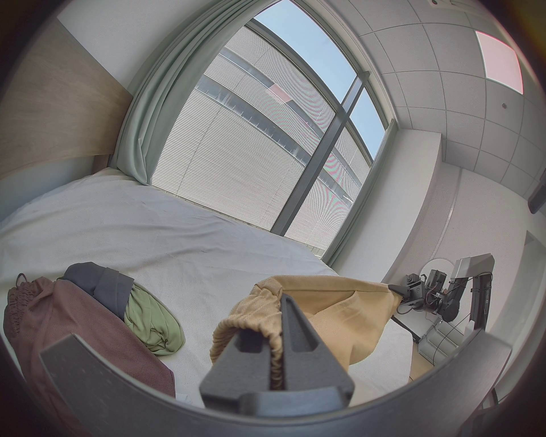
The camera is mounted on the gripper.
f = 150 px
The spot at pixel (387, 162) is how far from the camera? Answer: That's 1.878 metres.
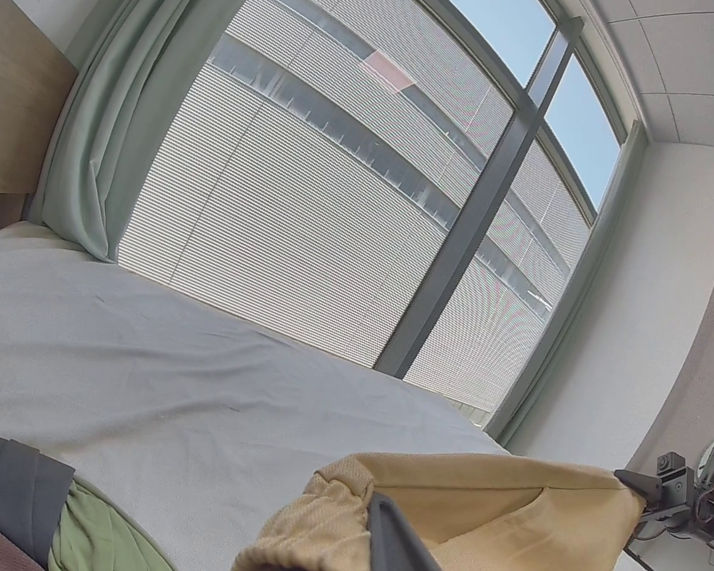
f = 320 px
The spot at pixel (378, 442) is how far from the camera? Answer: That's 0.688 metres.
